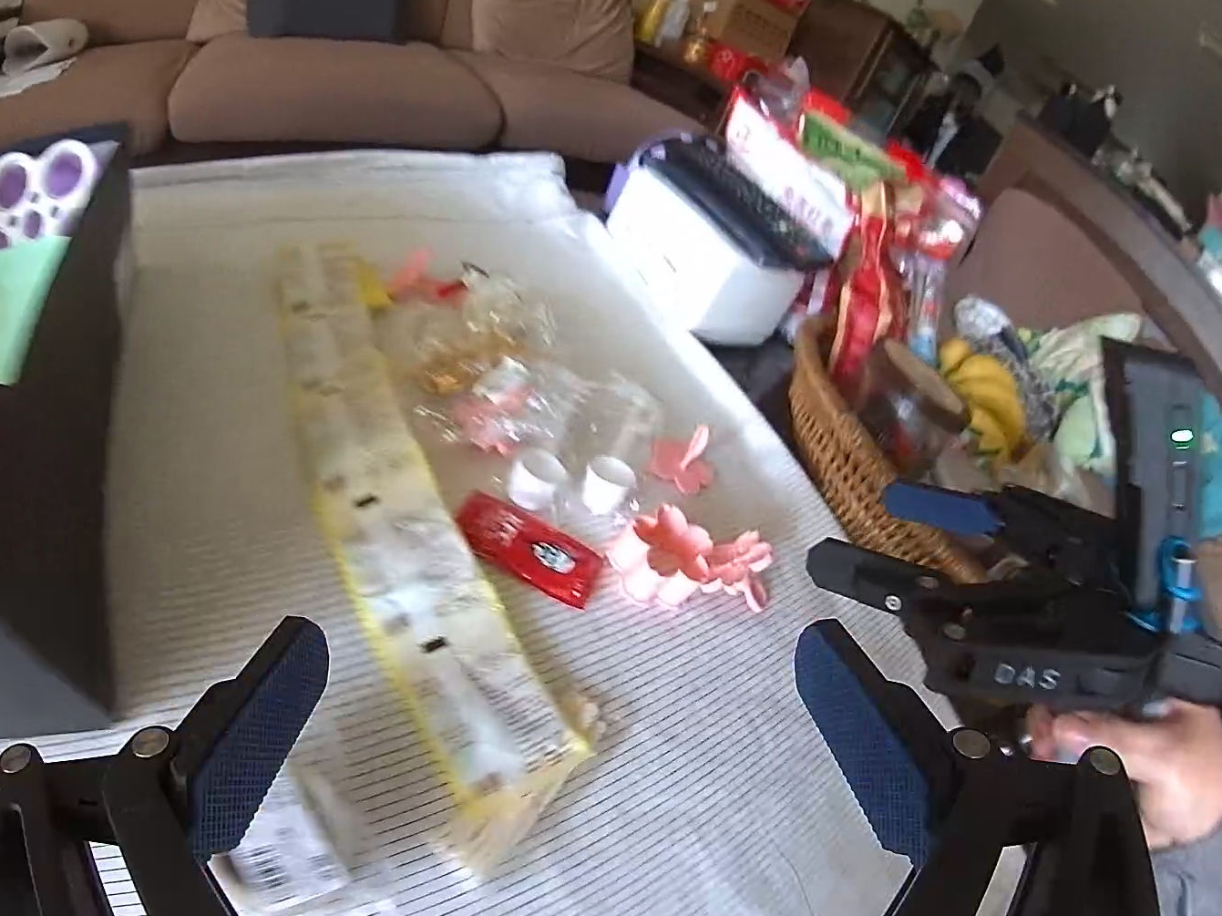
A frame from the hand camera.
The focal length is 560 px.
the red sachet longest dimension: 78 mm
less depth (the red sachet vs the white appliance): The red sachet
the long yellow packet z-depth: 245 mm
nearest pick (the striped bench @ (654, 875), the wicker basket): The striped bench
